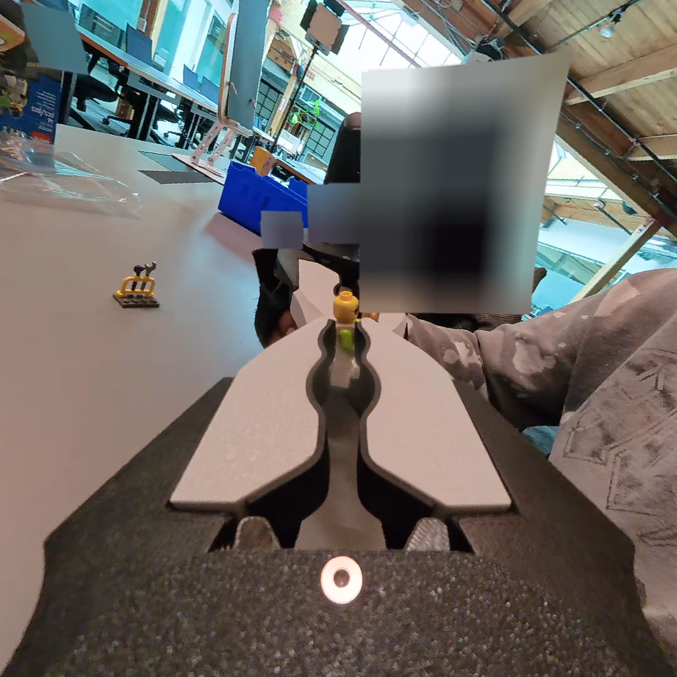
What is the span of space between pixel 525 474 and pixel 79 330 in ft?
0.919

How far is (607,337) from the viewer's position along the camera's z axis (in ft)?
1.024

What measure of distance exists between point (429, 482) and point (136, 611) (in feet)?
0.166

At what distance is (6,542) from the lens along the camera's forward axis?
13.2cm

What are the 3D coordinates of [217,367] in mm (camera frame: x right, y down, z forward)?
(-101, 25, 285)

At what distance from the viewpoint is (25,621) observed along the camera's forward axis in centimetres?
11.8

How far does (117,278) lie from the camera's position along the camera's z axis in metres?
0.318

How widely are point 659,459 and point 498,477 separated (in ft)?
0.830

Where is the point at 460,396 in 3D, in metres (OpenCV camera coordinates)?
(0.033, 0.016, 0.088)

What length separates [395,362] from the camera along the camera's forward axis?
0.101 m

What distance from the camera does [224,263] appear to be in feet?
1.593

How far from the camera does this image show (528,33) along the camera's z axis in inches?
160.74

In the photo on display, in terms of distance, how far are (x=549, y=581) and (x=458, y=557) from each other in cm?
1.5

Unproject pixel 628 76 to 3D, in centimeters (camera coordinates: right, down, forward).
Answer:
(301.6, -270.7, 349.4)

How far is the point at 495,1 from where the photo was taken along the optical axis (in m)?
3.992

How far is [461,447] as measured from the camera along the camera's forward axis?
0.074 meters

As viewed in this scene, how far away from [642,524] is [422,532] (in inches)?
10.44

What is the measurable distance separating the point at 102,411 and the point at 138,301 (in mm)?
127
